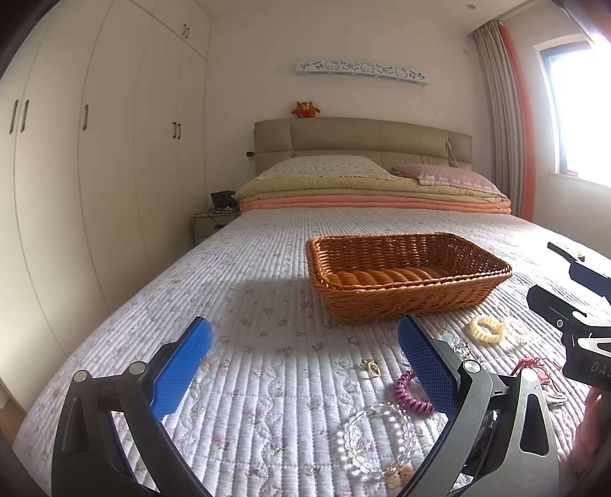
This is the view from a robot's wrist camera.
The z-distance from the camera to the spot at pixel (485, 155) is 1.68 meters.
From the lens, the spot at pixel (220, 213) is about 1.65 meters away.
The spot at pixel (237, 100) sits 1.66 meters from the camera.
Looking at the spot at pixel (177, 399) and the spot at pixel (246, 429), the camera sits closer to the spot at pixel (177, 399).
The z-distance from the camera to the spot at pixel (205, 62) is 1.49 meters.
